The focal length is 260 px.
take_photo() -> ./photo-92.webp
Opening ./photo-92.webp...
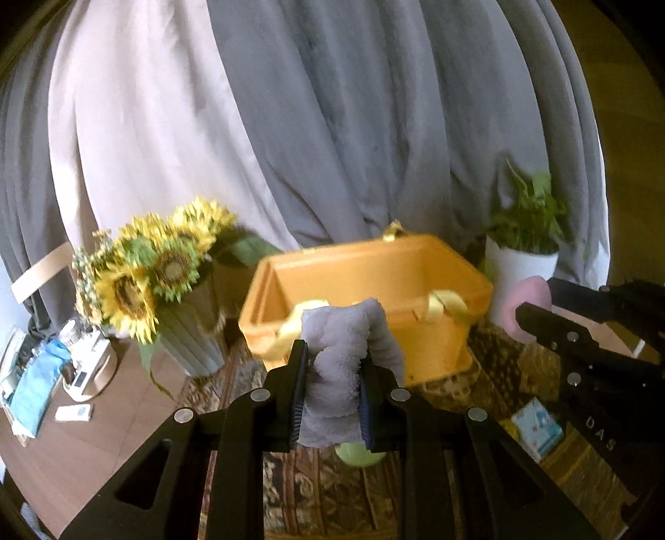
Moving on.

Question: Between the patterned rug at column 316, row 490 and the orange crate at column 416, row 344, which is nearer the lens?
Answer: patterned rug

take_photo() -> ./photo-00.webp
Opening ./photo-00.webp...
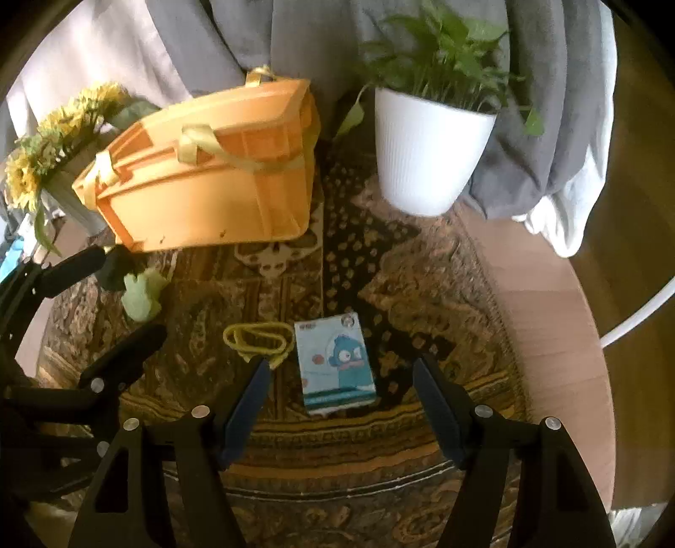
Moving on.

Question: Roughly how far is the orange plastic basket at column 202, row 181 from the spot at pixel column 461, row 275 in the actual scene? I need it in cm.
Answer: 28.9

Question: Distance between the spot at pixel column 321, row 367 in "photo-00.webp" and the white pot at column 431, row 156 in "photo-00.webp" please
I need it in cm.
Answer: 22.9

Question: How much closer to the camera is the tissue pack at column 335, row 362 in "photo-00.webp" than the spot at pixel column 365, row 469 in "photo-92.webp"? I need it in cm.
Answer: 4.3

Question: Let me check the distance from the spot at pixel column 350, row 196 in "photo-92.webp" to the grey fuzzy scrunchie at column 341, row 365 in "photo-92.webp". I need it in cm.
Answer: 35.6

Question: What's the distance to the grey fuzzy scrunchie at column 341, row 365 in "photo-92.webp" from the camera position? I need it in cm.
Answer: 9.7

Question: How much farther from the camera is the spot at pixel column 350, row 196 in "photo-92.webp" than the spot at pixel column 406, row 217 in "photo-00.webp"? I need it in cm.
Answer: 9.1

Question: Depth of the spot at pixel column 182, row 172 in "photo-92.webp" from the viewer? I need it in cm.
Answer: 37.5

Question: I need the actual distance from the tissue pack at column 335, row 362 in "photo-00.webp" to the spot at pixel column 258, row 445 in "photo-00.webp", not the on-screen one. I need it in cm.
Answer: 9.7

